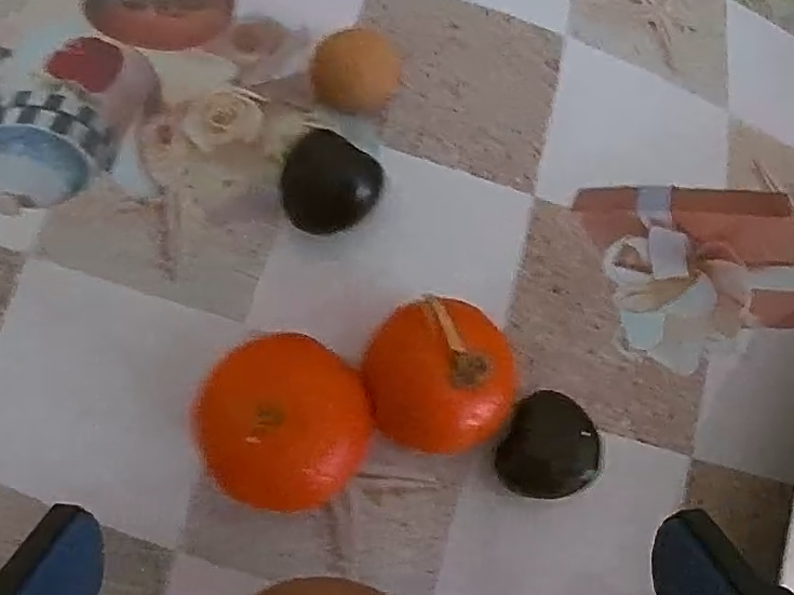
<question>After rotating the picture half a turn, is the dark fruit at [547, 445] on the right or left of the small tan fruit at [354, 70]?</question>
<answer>left</answer>
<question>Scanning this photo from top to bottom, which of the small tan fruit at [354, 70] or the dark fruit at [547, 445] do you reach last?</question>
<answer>the dark fruit</answer>
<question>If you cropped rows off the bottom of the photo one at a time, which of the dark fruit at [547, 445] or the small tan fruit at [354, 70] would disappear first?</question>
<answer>the dark fruit</answer>
